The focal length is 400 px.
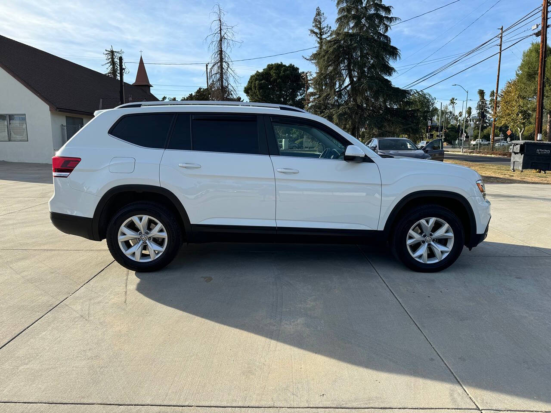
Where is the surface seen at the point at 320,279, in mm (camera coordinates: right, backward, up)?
(510, -4500, -832)

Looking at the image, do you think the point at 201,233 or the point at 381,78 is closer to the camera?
the point at 201,233

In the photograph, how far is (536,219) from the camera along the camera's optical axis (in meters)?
7.79

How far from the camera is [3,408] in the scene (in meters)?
2.39

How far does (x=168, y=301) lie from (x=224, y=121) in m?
2.11

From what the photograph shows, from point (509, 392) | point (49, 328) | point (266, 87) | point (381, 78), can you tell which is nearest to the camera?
point (509, 392)

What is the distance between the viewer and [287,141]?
4.64 meters

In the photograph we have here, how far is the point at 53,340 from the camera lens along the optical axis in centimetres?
316

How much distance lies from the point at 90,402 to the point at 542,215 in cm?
878

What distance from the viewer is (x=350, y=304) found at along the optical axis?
3.85m

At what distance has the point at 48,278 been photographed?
447 cm

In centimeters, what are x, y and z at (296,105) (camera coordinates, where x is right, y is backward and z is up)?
(298, -5550, 1411)

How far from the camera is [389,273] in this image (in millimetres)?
4703

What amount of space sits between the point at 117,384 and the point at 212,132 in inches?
113

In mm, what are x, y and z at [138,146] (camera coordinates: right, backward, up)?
(-1564, -4543, 687)

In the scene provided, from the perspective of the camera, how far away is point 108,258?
17.2 feet

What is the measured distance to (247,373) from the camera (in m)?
2.78

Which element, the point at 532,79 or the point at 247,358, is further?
the point at 532,79

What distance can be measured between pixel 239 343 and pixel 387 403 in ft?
3.93

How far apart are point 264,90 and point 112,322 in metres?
54.8

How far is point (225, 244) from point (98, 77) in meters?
32.8

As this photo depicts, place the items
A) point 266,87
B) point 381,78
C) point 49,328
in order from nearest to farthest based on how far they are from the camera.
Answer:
point 49,328
point 381,78
point 266,87

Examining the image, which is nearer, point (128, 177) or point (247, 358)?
point (247, 358)
